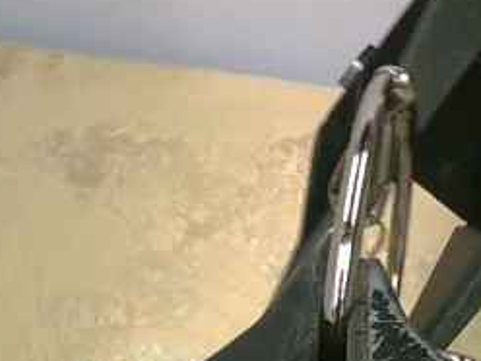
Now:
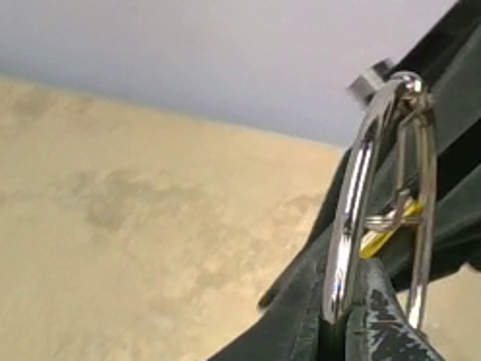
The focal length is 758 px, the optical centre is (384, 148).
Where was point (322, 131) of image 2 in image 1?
[301, 69]
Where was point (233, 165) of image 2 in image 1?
[213, 112]
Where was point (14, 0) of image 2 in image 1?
out of view
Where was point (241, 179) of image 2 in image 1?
[222, 126]
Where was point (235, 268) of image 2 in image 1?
[223, 217]
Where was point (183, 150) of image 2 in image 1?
[160, 100]
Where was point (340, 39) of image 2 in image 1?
out of view
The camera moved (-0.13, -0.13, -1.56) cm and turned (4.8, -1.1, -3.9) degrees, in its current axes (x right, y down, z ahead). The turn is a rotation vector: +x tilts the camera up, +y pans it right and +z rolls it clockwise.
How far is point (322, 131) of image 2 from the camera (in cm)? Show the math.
Same point in image 1: (301, 69)
Lens distortion: small
Corrected for the turn = (301, 69) rotated by (-4.8, 1.1, 3.9) degrees = (319, 128)
Disparity in x = 319 - 322 = -3 px, too small to triangulate
Depth: about 91.4 cm
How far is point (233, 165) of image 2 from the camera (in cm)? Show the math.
Same point in image 1: (213, 112)
Lens distortion: small
Corrected for the turn = (213, 112) rotated by (-4.8, 1.1, 3.9) degrees = (229, 165)
Disparity in x = 229 - 233 = -4 px, too small to triangulate
Depth: about 83.3 cm
